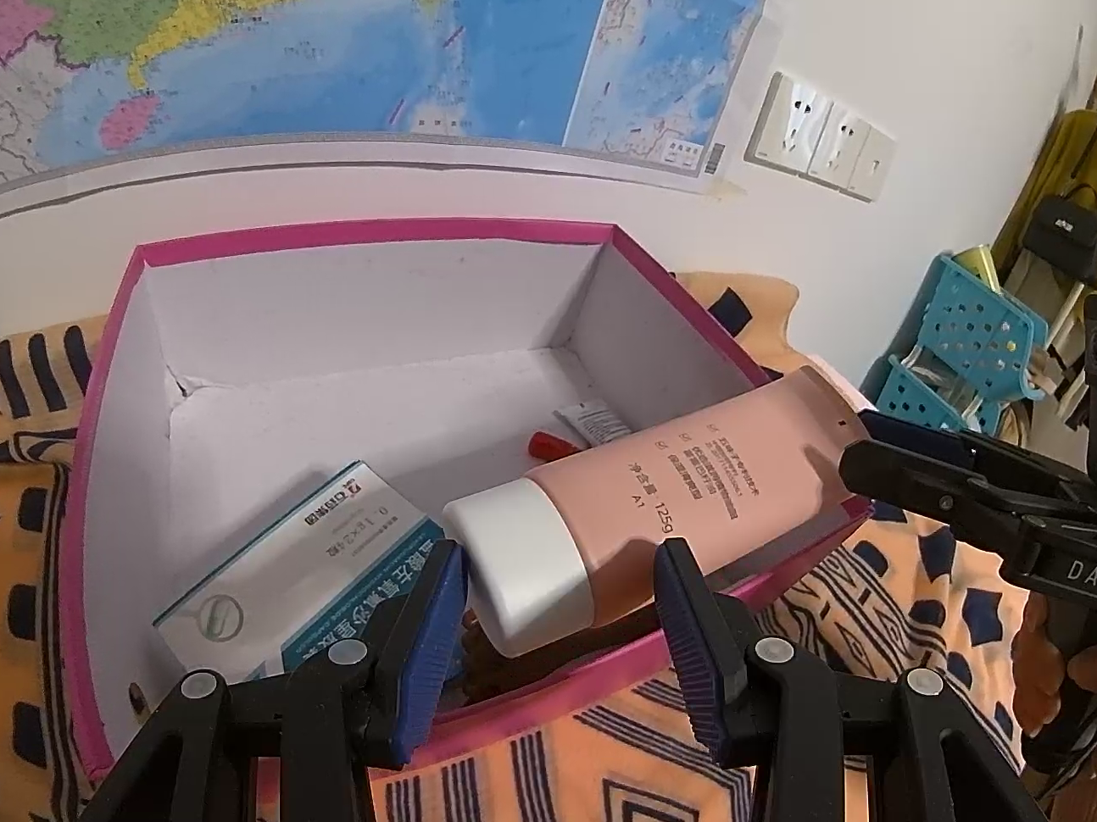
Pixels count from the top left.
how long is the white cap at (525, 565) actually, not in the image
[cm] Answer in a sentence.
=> Measured along its longest side, the white cap at (525, 565) is about 4.0 cm.
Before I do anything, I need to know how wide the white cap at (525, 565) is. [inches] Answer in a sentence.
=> A grasp on the white cap at (525, 565) requires a jaw opening of about 1.0 in.
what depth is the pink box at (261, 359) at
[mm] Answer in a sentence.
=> The pink box at (261, 359) has a depth from the camera of 274 mm.
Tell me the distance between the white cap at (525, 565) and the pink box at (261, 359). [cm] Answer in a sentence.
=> The distance separating the white cap at (525, 565) and the pink box at (261, 359) is roughly 24.5 cm.
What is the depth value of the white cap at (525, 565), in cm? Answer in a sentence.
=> Measured from the camera, the white cap at (525, 565) is 11.2 cm away.
